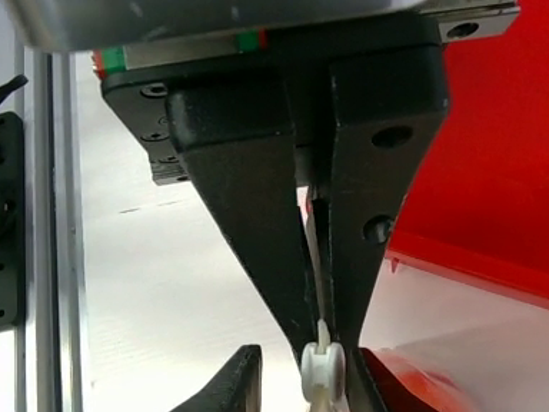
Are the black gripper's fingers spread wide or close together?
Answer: The fingers are close together at their tips.
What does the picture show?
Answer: A black robot gripper holds a small whitish piece at its fingertips above a white surface, with a large red object at the right.
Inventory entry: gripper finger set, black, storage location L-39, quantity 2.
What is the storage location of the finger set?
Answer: The finger set is stored at location L-39.
